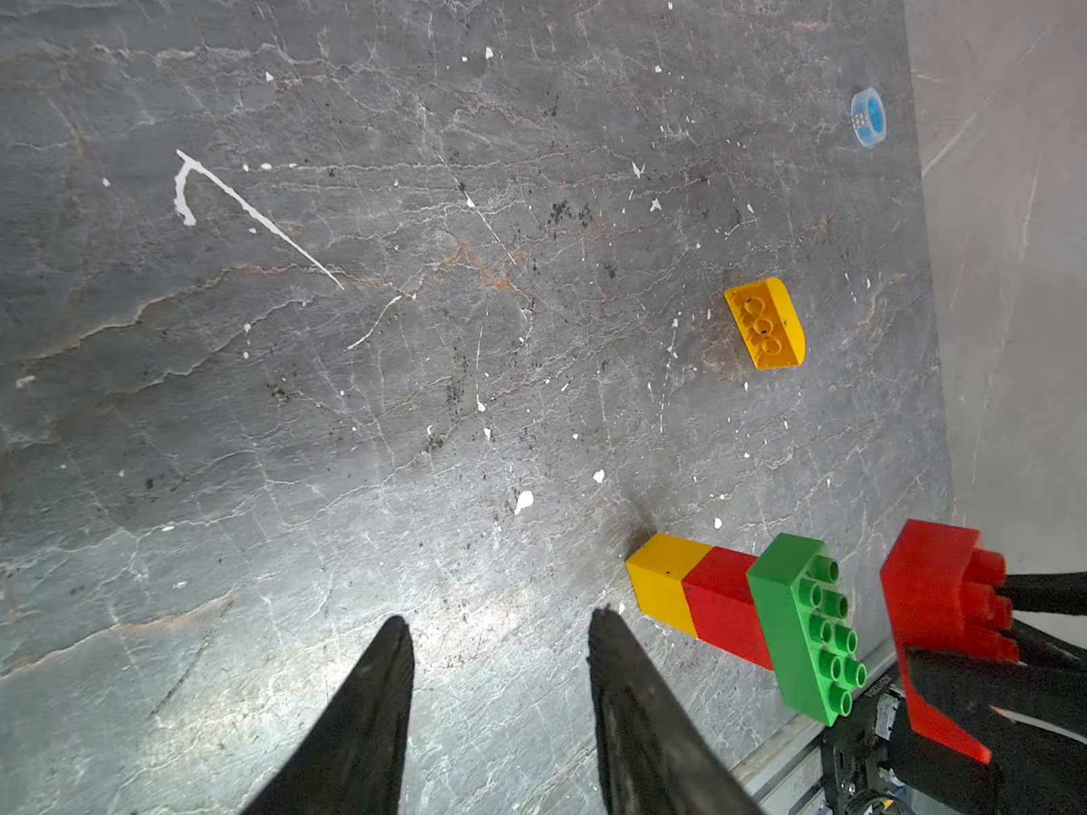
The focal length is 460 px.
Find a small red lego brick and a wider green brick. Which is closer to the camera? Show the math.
Small red lego brick: at (941, 575), depth ≈ 14.2 cm
Wider green brick: at (800, 606), depth ≈ 18.2 cm
Comparison: 14.2 < 18.2
Answer: small red lego brick
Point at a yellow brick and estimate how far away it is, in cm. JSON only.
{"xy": [669, 555], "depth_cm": 25.1}
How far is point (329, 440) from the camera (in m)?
0.183
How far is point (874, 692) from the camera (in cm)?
39.5
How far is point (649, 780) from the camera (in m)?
0.061
